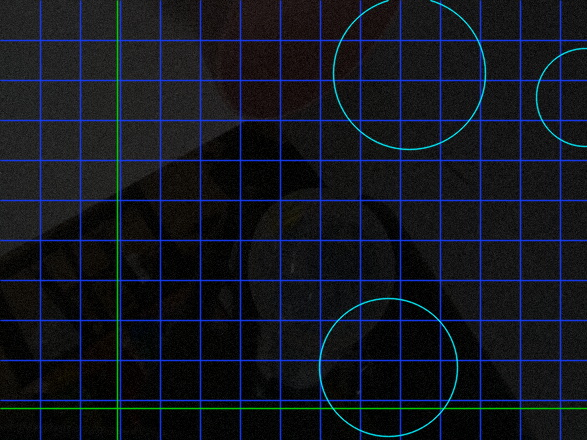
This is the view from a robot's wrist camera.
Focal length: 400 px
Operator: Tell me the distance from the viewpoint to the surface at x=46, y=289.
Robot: 0.789 m.
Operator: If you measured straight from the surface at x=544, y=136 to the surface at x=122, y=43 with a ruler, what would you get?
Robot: 0.319 m.
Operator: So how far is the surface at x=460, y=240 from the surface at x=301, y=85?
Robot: 0.292 m.
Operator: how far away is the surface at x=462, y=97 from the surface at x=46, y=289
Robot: 0.825 m.
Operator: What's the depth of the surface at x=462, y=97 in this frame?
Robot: 0.365 m.
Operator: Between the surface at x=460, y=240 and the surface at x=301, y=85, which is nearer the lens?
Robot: The surface at x=301, y=85.
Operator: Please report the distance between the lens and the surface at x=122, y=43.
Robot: 0.249 m.
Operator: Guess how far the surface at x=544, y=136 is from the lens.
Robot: 0.321 m.
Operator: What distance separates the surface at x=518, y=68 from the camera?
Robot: 0.308 m.
